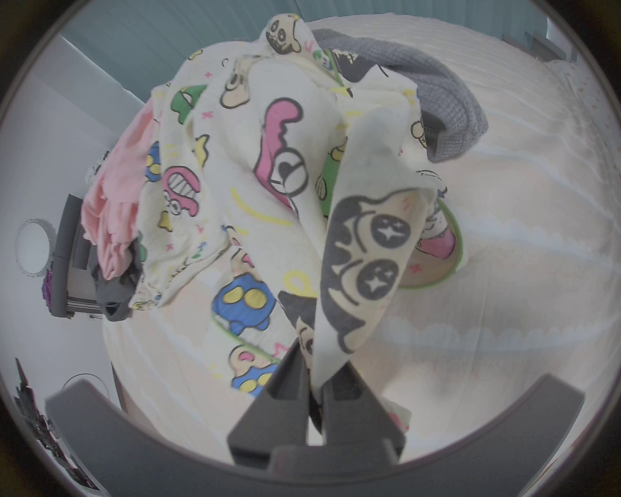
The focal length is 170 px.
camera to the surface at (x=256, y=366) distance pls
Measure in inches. 3.9 in.
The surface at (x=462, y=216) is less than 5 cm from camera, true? No.
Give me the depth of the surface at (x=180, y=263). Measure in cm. 14.1 cm.
